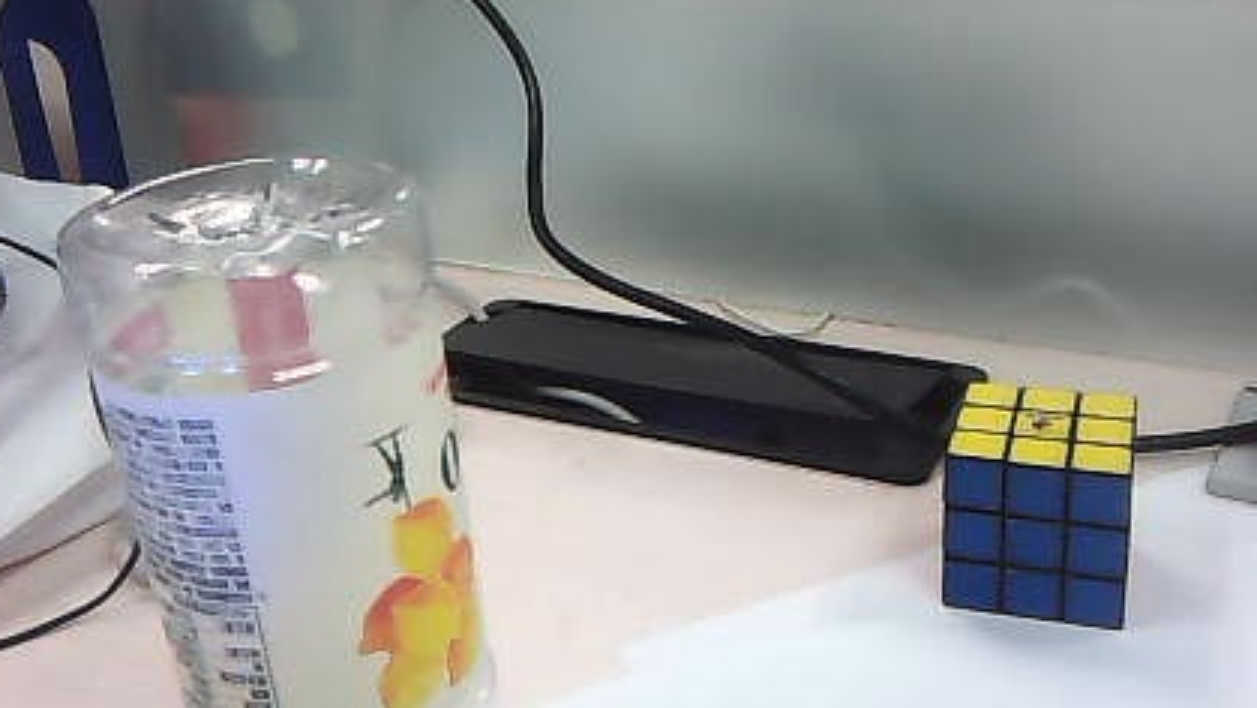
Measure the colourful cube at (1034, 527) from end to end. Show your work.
Real span: about 7.7 cm
Edges: (1028, 616), (1046, 388)
Span in the image = sqrt((1046 - 1028)^2 + (616 - 388)^2) = 229 px
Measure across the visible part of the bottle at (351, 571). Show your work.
Real span: about 5.9 cm
Edges: (166, 624), (469, 538)
Span in the image = sqrt((469 - 166)^2 + (624 - 538)^2) = 315 px
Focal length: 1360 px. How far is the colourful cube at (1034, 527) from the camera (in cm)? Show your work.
Distance from the camera = focal length * real span / span in the image = 1360 * 7.7 / 229 = 45.7 cm
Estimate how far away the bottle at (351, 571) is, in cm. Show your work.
Distance from the camera = focal length * real span / span in the image = 1360 * 5.9 / 315 = 25.5 cm
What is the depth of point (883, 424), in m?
0.55
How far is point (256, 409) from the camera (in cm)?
23.7
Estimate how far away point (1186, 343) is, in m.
0.61
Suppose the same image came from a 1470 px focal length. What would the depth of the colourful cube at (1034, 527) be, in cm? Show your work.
Distance from the camera = focal length * real span / span in the image = 1470 * 7.7 / 229 = 49.4 cm
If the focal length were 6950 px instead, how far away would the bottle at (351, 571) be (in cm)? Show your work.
Distance from the camera = focal length * real span / span in the image = 6950 * 5.9 / 315 = 130.2 cm
